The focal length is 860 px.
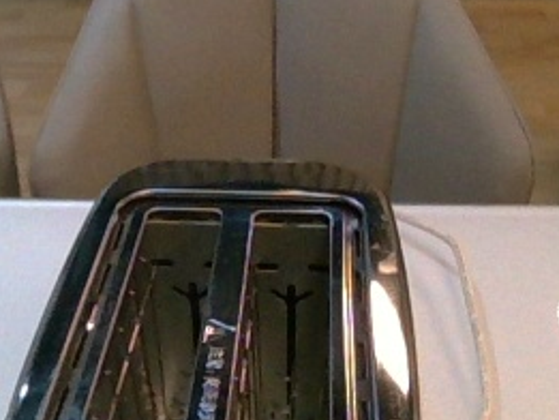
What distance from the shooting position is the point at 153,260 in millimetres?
422

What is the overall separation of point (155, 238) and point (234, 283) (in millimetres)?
63

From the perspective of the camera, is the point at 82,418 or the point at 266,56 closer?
the point at 82,418

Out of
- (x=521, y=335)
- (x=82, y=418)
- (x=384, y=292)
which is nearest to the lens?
(x=82, y=418)

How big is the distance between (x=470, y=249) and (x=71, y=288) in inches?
16.84

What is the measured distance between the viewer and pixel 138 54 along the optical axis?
878 millimetres

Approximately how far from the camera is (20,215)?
30.37 inches

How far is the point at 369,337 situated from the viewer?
0.348 m

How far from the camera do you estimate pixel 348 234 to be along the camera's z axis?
16.11 inches

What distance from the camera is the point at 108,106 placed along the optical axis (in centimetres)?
84.8

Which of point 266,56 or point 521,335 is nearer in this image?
point 521,335

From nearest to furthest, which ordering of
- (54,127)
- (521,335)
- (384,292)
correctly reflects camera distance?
(384,292)
(521,335)
(54,127)

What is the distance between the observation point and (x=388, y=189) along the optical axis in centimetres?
93.0

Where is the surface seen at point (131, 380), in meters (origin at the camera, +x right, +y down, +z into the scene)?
(-0.064, 0.073, 0.365)

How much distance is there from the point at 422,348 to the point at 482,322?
58mm

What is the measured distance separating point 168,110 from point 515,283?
1.343ft

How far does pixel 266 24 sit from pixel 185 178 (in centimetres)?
51.4

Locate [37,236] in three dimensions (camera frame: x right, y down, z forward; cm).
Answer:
(-21.5, 2.4, 74.6)

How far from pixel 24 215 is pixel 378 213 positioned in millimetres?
449

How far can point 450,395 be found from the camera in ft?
1.894

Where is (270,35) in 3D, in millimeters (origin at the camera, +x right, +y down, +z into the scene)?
(-10, -189, 924)

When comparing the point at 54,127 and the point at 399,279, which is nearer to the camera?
the point at 399,279

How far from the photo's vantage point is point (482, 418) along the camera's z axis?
1.823ft
